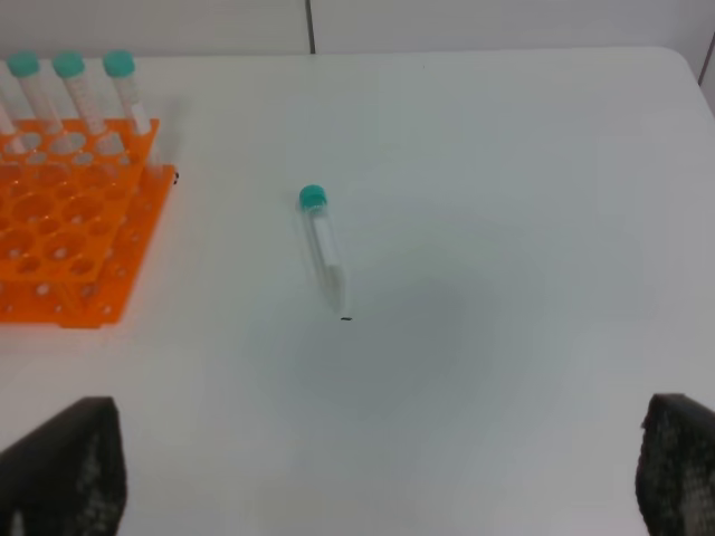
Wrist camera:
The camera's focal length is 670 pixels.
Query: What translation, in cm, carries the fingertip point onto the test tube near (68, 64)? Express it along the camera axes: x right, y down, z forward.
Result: (-20.5, -17.7, 35.6)
